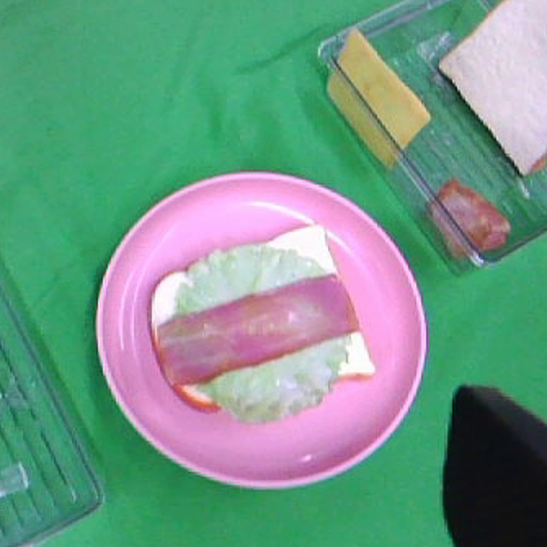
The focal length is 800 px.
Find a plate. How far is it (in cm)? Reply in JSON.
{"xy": [234, 209], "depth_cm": 55.3}
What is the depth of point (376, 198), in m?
0.58
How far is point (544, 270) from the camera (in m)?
0.58
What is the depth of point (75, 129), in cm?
58.2
